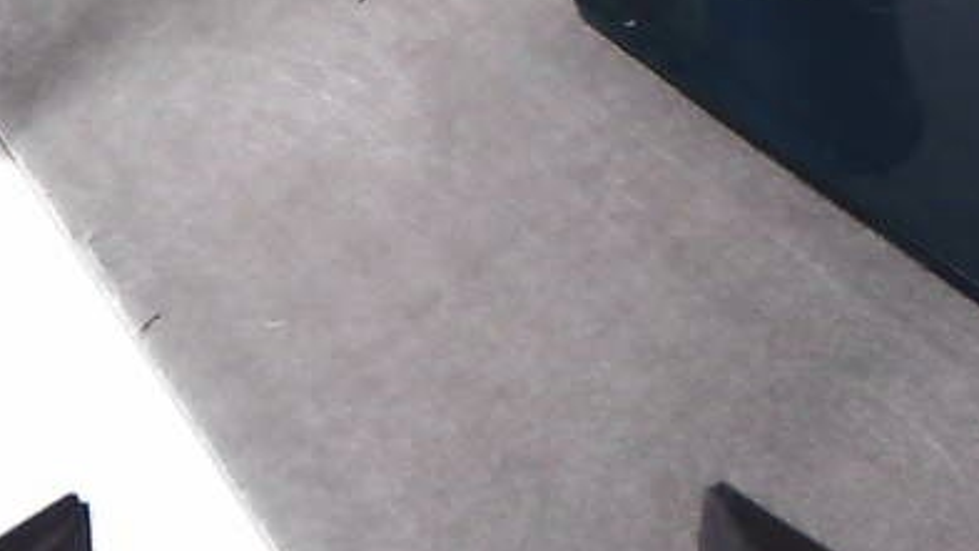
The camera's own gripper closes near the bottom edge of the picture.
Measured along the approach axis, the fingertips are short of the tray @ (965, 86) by 22 centimeters.
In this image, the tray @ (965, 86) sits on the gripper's right.
